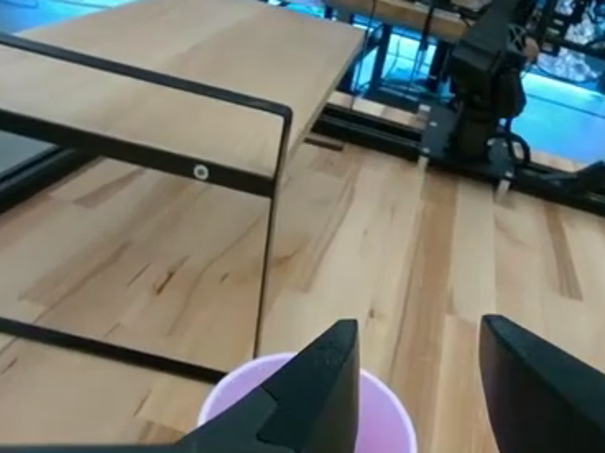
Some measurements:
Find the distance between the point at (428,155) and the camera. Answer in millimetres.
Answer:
Around 676 millimetres.
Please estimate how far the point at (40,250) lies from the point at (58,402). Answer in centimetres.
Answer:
Around 14.8 centimetres.
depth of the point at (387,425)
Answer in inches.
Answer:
Around 9.2 inches.
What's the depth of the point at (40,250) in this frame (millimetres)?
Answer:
Around 423 millimetres.
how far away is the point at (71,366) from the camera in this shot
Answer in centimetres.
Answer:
Around 33.6 centimetres.
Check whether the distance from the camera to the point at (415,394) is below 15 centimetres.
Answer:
Nope.
